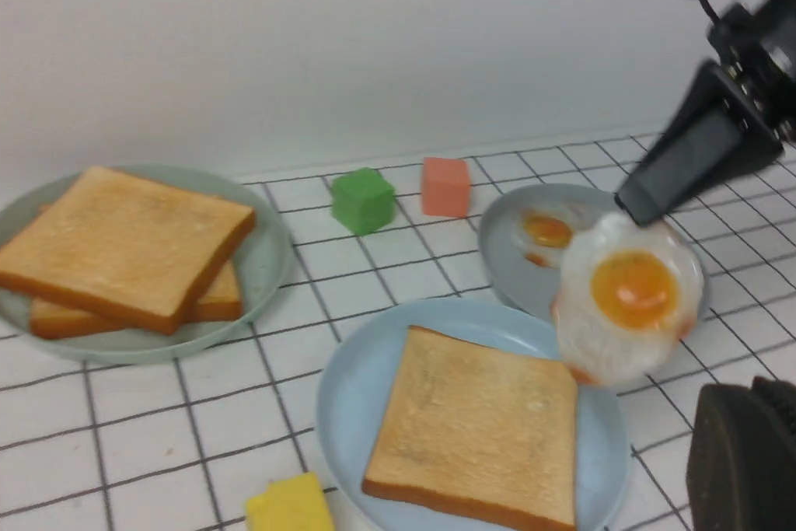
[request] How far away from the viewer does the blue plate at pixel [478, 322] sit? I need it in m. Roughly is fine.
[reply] 0.51m.
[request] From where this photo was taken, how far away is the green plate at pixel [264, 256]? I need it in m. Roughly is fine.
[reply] 0.52m.
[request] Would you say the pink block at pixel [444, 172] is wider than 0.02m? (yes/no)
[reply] Yes.
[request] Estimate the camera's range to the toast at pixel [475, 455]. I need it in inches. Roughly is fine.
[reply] 16in.
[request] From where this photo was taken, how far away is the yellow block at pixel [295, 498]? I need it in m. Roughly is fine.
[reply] 0.35m.
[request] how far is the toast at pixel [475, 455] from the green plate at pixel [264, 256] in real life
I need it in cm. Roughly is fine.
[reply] 23cm.
